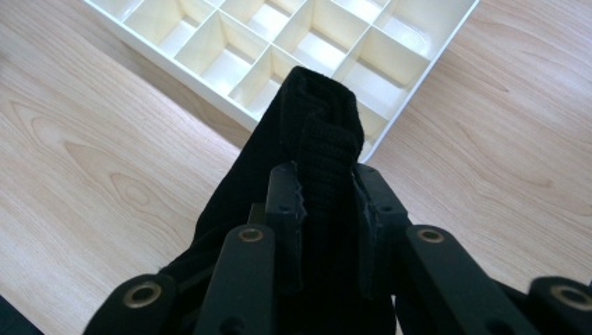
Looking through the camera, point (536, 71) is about 295 mm away.
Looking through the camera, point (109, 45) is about 304 mm away.
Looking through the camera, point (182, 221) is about 266 mm away.
